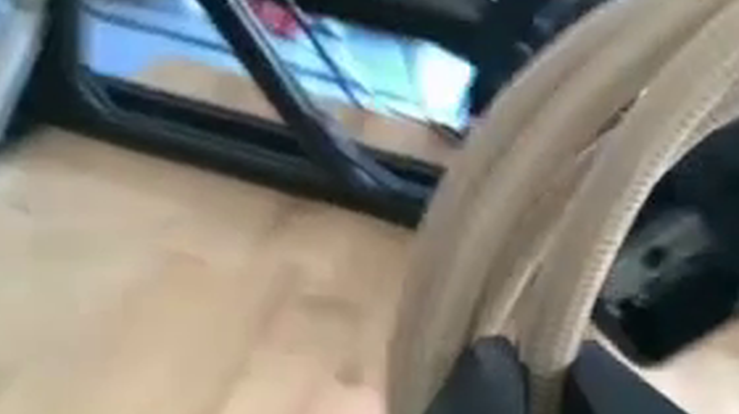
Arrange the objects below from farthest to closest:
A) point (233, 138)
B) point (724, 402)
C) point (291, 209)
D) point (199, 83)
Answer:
1. point (199, 83)
2. point (233, 138)
3. point (291, 209)
4. point (724, 402)

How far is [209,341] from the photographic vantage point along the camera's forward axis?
48.3 cm

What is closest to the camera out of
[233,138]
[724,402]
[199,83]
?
[724,402]

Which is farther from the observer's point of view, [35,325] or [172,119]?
[172,119]

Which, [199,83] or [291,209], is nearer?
[291,209]

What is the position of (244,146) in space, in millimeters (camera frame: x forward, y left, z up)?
(658, 92, 45)

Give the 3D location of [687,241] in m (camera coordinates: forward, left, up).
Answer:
(0.177, -0.068, -0.007)

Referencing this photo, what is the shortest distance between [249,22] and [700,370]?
37.9cm

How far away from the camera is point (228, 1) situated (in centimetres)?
58.5

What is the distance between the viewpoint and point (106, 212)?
22.68 inches

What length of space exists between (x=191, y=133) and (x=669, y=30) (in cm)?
59.2

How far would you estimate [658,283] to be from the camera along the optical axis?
18.9 cm

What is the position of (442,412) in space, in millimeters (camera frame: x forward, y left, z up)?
(82, -7, -20)

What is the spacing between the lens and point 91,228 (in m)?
0.558

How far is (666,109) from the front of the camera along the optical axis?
92 mm

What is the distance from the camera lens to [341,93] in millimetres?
812

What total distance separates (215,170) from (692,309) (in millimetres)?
494

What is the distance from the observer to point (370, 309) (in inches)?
20.92

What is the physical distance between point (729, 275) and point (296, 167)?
48.1 cm

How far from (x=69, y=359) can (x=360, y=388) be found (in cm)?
15.0

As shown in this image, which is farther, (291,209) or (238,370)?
(291,209)

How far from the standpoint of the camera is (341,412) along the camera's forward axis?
45.1 cm

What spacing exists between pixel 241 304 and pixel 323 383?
3.14 inches
